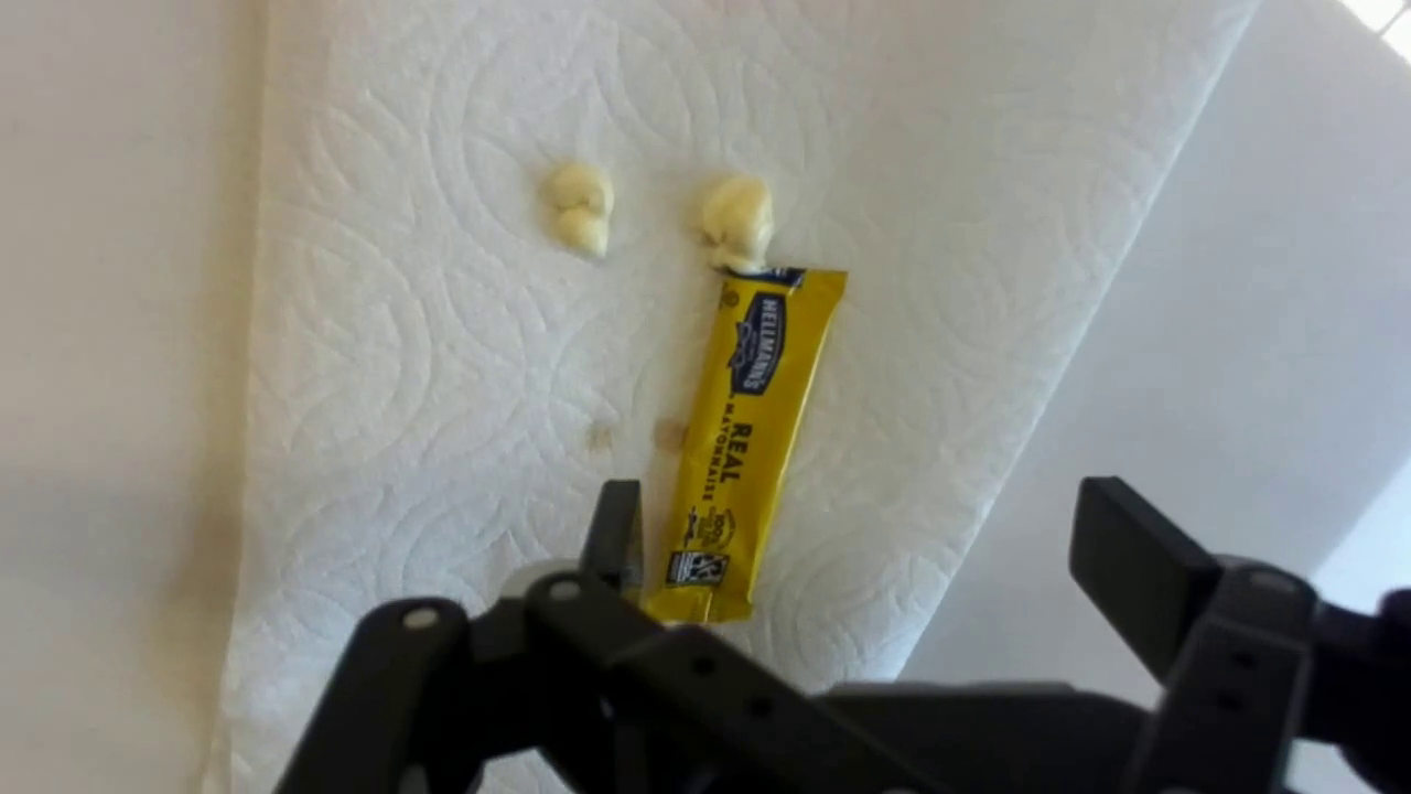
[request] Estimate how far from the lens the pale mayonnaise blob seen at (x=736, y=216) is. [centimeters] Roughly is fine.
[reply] 15 centimeters
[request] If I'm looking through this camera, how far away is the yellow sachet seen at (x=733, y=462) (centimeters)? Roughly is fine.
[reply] 18 centimeters
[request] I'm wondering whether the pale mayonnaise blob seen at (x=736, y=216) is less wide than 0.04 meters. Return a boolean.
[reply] true
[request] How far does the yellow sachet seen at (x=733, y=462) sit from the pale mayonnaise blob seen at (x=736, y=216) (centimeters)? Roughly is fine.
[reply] 6 centimeters
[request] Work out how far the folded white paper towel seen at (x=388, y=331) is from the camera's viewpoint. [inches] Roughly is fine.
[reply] 6 inches
